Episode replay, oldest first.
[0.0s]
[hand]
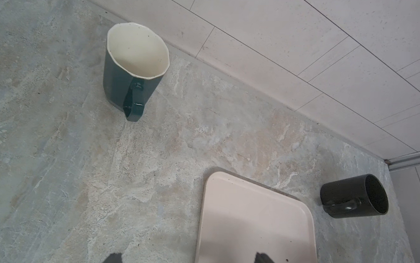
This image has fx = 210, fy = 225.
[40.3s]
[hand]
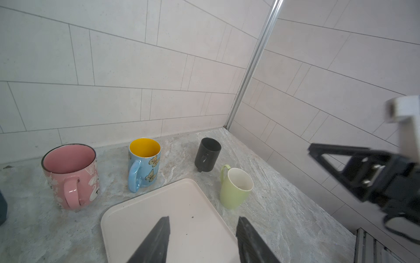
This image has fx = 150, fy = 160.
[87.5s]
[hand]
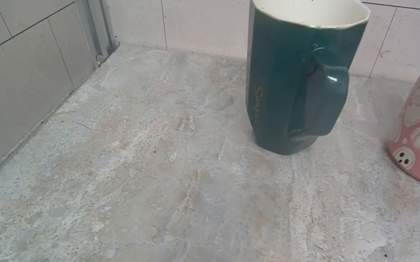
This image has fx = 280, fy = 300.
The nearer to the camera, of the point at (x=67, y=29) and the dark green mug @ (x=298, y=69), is the dark green mug @ (x=298, y=69).
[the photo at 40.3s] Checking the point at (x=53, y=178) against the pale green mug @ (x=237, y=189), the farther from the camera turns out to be the pale green mug @ (x=237, y=189).
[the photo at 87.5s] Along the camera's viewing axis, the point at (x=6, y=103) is 13.3 inches out.
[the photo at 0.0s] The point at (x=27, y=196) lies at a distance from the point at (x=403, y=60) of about 28.3 inches.
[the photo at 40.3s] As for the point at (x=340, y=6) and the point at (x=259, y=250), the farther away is the point at (x=340, y=6).
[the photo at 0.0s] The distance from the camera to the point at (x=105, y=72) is 11.1 inches.
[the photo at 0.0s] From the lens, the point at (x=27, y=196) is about 9.5 inches away.
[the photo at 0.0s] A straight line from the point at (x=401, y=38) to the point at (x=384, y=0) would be 3.9 inches long.
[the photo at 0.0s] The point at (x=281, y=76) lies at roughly 22.0 inches from the camera.
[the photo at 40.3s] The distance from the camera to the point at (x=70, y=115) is 17.0 inches.
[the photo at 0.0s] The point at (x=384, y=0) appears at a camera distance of 16.0 inches.
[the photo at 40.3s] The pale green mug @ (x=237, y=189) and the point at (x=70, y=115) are 20.6 inches apart.
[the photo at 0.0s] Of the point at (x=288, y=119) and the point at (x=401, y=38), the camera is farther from the point at (x=288, y=119).
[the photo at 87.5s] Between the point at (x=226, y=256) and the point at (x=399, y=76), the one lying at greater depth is the point at (x=399, y=76).
